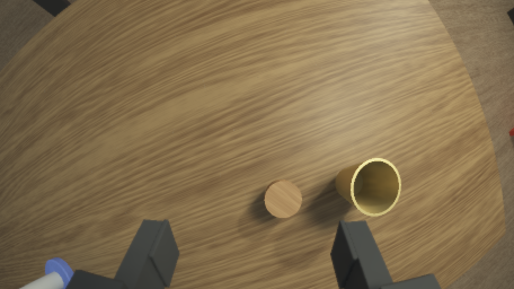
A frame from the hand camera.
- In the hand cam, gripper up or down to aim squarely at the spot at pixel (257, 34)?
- up
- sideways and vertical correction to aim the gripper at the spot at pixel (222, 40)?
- left: 6.1 centimeters, up: 6.9 centimeters
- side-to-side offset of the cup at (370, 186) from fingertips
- right: 15.4 centimeters
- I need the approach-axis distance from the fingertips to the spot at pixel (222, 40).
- about 33.4 centimeters
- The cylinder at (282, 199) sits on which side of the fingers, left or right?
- right
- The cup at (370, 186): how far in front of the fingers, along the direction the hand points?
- about 19.4 centimeters
